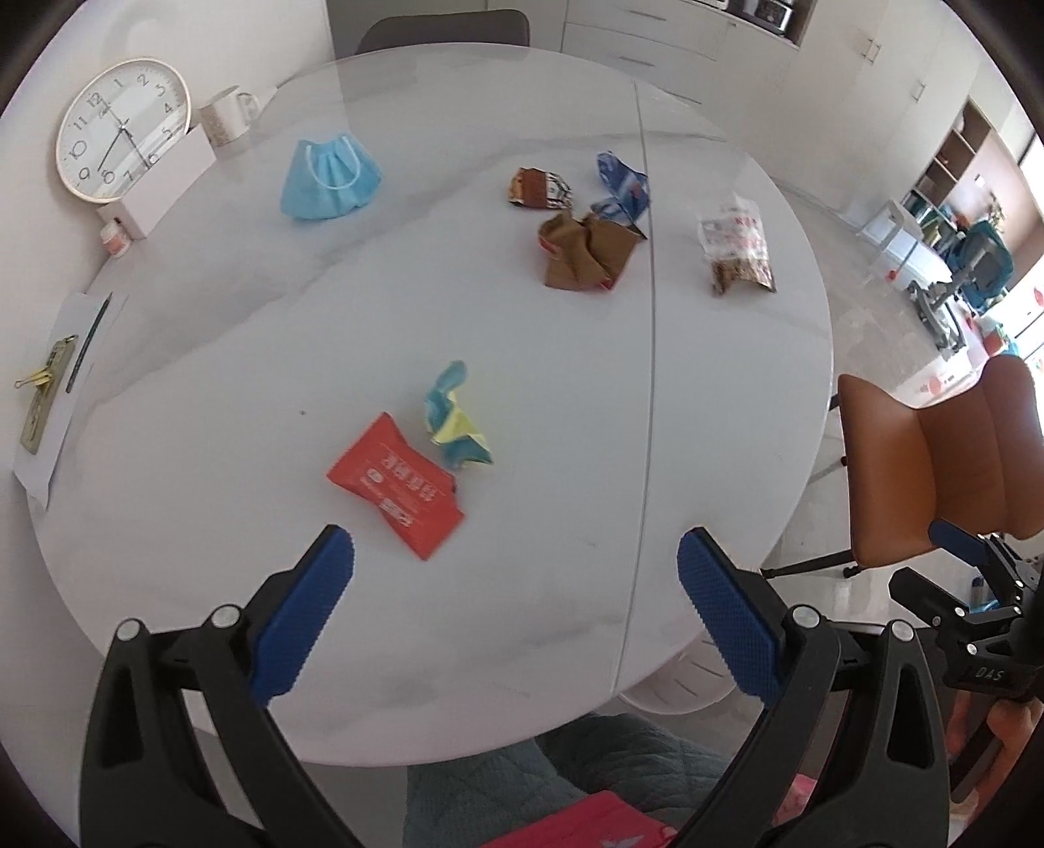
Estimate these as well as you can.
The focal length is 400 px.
Question: Estimate the distance from the camera to the brown wrapper at x=584, y=252. Report lengths in centimetres. Just the number.
Answer: 30.0

Question: I'd like the real length of the red packet, please. Report lengths in centimetres. Just the number.
Answer: 8.2

Question: how far is it the brown wrapper at x=584, y=252 to the blue face mask at x=330, y=180
Report lengths in centimetres. Just the number.
Answer: 25.5

Question: With the gripper opened to 7cm, will the red packet fit between the fingers? Return a boolean.
Answer: true

Question: Tell which is farther away: the white worktop or the blue wrapper at x=624, y=186.
Answer: blue wrapper

